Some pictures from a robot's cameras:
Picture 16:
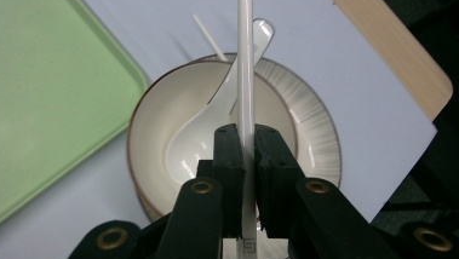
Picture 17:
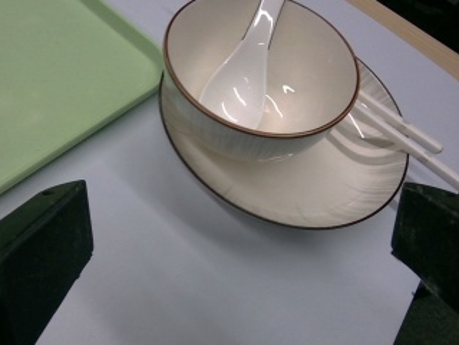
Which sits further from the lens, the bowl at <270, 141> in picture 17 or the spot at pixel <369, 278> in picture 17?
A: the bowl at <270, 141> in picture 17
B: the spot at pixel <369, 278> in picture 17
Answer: B
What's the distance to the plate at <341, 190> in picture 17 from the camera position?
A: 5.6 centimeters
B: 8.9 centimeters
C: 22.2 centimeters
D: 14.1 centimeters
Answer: C
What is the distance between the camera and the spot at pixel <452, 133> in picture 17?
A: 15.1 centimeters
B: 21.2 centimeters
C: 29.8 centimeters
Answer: C
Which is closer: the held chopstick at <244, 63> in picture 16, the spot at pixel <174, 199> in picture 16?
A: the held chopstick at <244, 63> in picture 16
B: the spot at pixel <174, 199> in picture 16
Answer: A
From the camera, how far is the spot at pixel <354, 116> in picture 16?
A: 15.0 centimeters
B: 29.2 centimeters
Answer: B
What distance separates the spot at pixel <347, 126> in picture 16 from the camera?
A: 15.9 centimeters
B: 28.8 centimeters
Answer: B
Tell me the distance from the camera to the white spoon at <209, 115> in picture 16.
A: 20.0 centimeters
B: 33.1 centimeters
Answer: A
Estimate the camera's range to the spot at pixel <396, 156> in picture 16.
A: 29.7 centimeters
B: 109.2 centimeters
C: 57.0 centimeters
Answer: A
